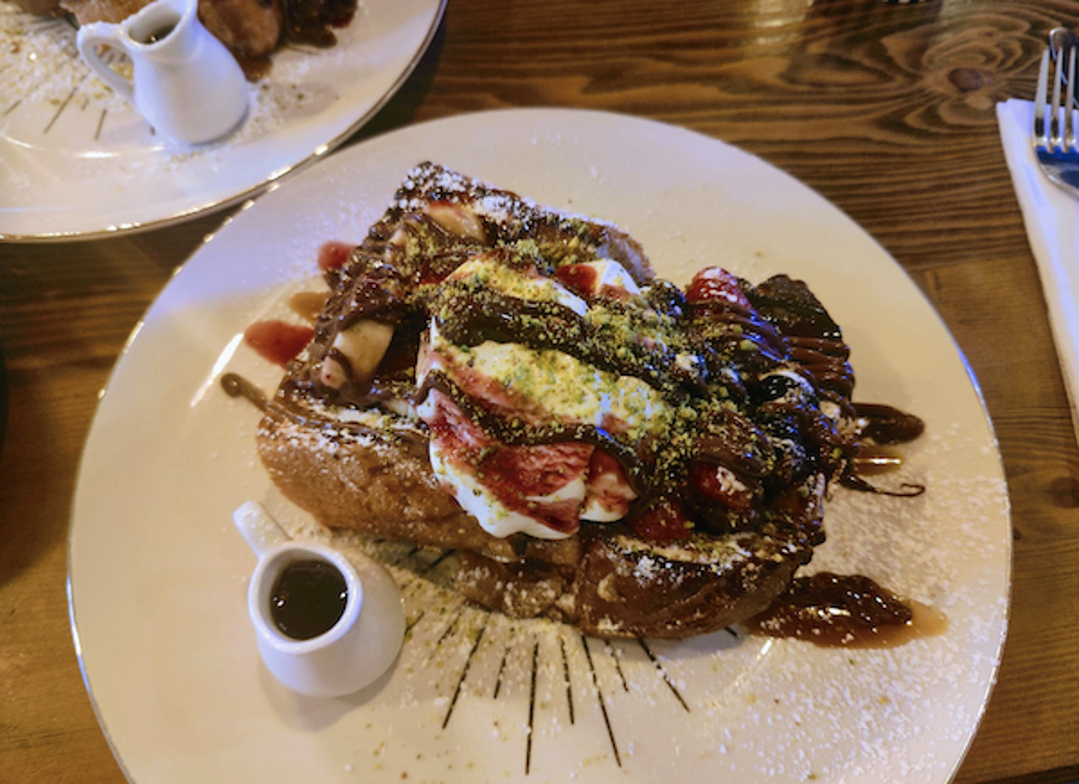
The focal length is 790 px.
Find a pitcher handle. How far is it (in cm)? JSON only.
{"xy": [94, 54], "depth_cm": 29.9}
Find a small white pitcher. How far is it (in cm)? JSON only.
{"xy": [346, 637], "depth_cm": 21.1}
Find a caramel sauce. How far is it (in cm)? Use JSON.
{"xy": [846, 614], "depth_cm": 23.9}
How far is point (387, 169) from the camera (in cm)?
31.6
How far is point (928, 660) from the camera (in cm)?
22.8
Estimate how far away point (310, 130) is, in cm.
32.3
